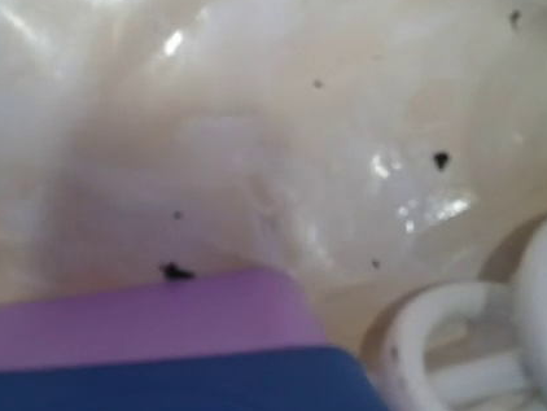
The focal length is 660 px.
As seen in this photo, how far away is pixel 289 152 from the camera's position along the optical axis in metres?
0.114

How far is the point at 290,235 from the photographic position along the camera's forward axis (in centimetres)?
11.7

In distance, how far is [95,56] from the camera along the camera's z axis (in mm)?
104

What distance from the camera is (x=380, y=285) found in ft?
0.401

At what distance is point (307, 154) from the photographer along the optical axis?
0.375ft

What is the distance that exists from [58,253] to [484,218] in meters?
0.078

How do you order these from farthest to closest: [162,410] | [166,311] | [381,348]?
[381,348]
[166,311]
[162,410]

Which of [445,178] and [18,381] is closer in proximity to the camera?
[18,381]

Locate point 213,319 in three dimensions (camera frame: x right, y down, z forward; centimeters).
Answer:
(-0.9, 1.7, 10.0)

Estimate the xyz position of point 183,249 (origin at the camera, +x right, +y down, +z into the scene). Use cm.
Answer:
(-1.6, 0.8, 11.4)

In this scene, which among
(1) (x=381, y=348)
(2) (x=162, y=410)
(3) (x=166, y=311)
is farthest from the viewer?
(1) (x=381, y=348)

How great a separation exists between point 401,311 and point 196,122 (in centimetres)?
5.2

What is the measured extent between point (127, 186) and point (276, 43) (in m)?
0.035

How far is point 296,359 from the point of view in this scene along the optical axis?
8.7 cm

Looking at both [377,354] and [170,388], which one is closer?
[170,388]

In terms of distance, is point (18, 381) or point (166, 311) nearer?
point (18, 381)

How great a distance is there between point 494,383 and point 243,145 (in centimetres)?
6.4

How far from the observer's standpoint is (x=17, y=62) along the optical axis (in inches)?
4.01

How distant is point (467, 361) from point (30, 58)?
0.100 m

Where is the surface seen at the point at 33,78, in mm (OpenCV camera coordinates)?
(-39, -21, 103)

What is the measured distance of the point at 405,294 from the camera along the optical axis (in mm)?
124

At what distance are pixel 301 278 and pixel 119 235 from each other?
33mm

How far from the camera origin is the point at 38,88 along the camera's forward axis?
103 mm
